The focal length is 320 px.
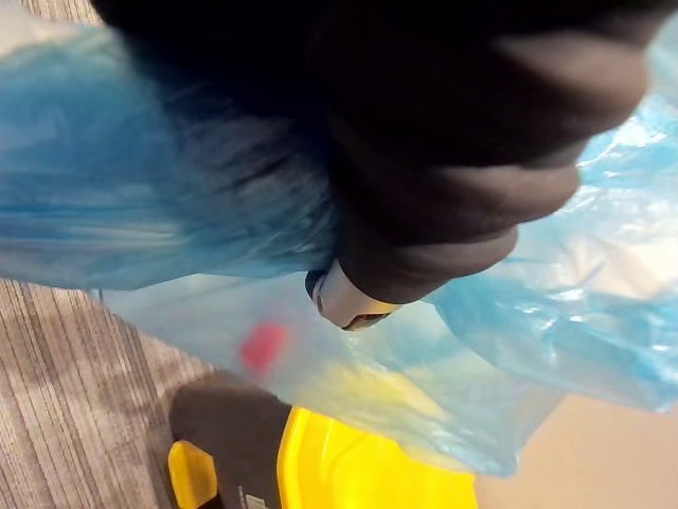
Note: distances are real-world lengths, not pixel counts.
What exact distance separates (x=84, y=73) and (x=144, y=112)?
0.017 meters

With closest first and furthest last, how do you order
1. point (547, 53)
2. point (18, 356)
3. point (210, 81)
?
point (547, 53) → point (210, 81) → point (18, 356)

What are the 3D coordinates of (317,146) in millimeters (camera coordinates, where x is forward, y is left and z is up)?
(79, 8, 29)

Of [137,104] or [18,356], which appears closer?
[137,104]

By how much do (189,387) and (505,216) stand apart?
0.634m

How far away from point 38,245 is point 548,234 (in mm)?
178

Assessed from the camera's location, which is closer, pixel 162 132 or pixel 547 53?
pixel 547 53

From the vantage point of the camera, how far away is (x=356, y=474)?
29.4 cm

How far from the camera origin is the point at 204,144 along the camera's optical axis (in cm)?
8.0

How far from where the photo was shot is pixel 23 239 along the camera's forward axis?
0.103 meters

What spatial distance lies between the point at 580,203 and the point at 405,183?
10.3 cm

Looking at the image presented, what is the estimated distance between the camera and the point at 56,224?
98mm

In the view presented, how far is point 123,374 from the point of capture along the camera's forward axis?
1.730 feet

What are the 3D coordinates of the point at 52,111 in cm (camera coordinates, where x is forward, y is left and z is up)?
(8.2, 7.6, 3.9)

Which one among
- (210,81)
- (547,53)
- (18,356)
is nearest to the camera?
(547,53)

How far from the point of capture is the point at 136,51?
0.224 feet

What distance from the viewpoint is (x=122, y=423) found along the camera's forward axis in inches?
20.34

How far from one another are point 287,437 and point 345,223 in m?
0.254

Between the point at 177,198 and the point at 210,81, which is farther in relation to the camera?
the point at 177,198

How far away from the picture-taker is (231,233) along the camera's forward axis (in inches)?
3.90

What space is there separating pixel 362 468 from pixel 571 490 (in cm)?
31.1

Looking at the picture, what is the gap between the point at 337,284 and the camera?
10.2 centimetres

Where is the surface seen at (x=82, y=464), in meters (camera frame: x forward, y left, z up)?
(0.474, 0.394, -0.298)
